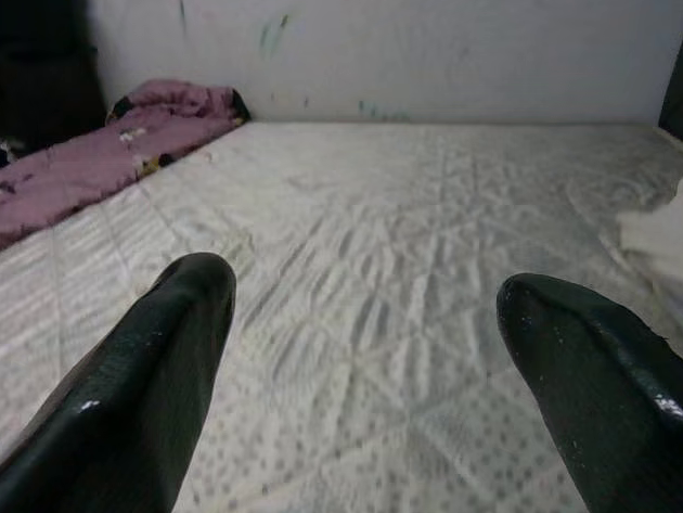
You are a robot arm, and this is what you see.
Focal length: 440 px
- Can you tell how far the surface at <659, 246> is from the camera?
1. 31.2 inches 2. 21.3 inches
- 2
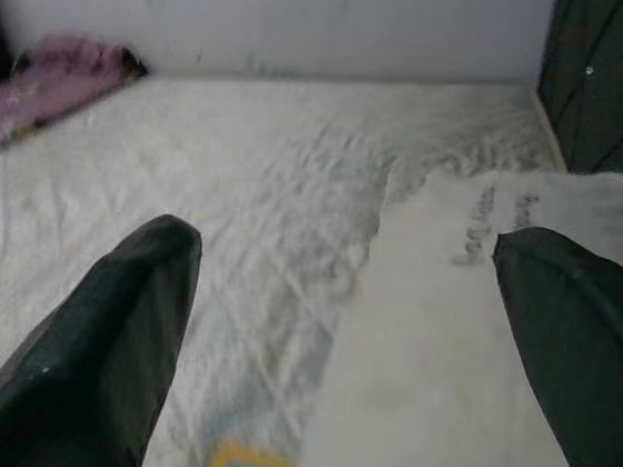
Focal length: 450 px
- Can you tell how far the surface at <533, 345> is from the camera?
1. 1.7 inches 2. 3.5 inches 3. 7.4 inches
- 2
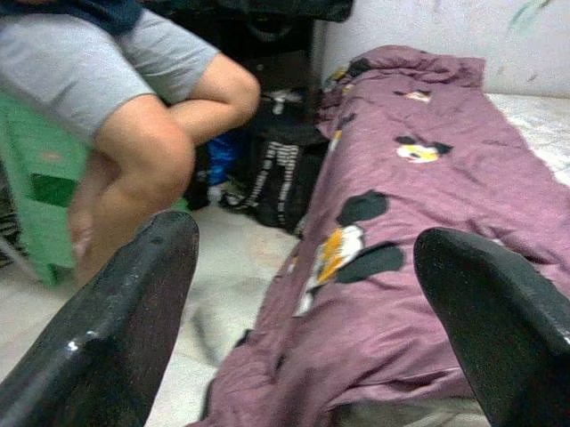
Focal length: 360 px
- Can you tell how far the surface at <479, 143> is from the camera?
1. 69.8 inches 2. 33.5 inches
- 2
